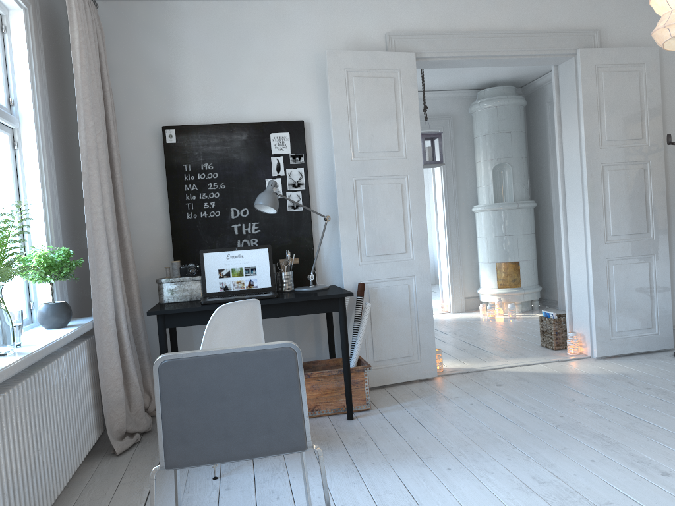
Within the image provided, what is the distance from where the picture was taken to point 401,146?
412cm

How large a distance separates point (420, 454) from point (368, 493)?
470mm

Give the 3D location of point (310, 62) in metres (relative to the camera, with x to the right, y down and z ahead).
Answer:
(-0.19, -1.41, 4.08)

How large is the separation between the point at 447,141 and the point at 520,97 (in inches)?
39.2

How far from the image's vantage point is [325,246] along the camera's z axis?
4145mm

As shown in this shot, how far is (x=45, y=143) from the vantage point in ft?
10.0

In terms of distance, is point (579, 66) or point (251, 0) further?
point (579, 66)

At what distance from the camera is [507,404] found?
353cm

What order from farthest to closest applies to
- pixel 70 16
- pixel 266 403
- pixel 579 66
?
pixel 579 66
pixel 70 16
pixel 266 403

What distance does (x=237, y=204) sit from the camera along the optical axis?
13.0 feet

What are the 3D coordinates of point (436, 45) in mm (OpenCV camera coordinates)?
(714, -1568, 4204)

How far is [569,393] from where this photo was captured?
12.0 ft

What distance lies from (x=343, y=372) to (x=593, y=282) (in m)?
2.19

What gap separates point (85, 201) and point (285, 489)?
68.4 inches

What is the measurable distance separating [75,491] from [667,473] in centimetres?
262

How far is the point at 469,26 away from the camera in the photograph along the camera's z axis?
4.28 metres

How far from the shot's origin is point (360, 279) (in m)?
4.03

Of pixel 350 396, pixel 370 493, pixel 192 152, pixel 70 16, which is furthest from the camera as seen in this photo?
pixel 192 152

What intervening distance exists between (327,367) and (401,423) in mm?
717

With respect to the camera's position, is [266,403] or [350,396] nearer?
[266,403]

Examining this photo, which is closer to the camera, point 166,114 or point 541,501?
point 541,501

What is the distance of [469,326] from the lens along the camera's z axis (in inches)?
252

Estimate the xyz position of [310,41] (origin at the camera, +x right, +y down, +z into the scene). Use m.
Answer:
(-0.19, -1.55, 4.08)
